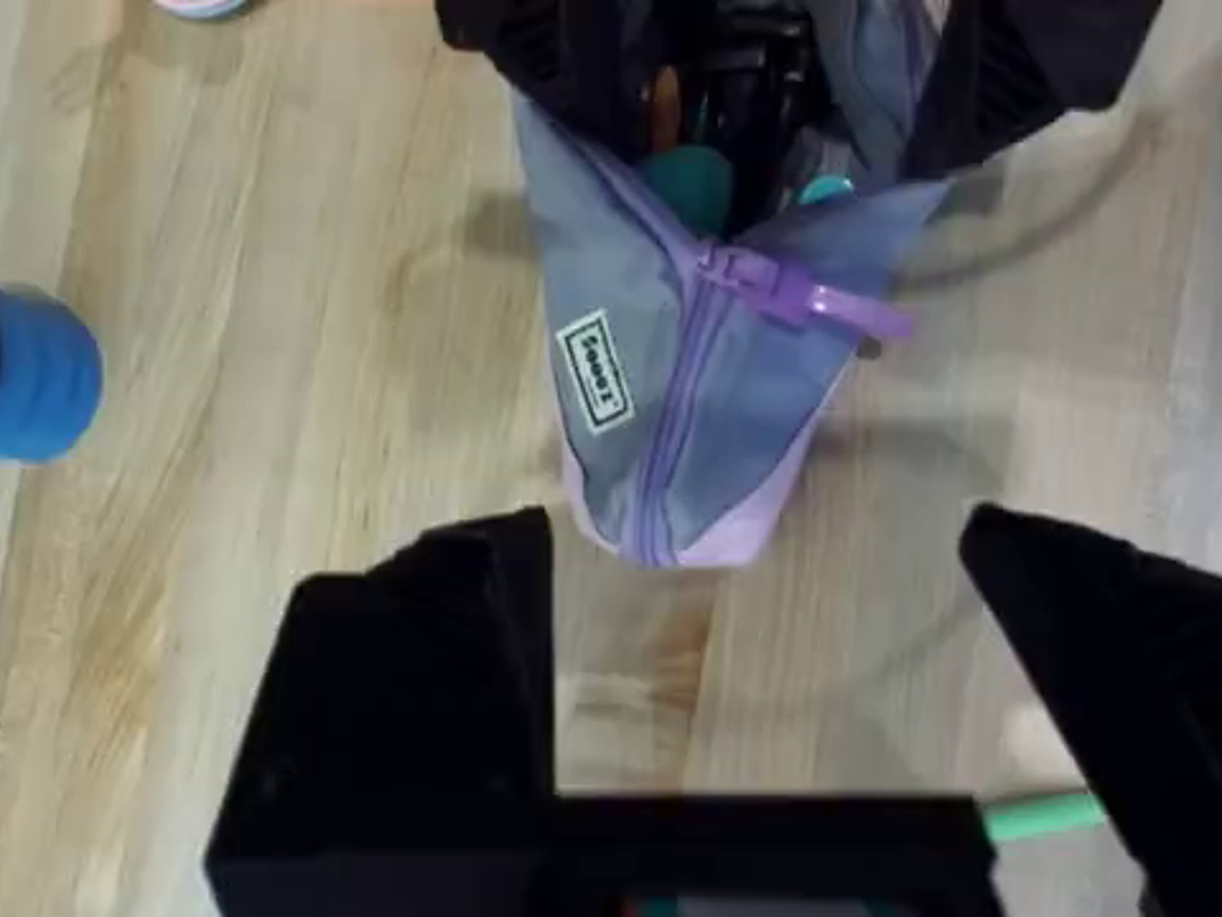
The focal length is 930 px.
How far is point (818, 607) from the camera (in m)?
0.341
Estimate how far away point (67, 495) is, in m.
0.420
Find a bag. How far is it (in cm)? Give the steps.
Position in the image: (711, 329)
Edges: (545, 315), (893, 266)
Size in pixels = sqrt((893 - 545)**2 + (315 - 266)**2) = 351 px
Real size ~ 11.3 cm
Distance from the camera = focal length * real size / size in pixels = 930 * 11.3 / 351 = 29.9 cm
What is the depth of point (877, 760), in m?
0.333
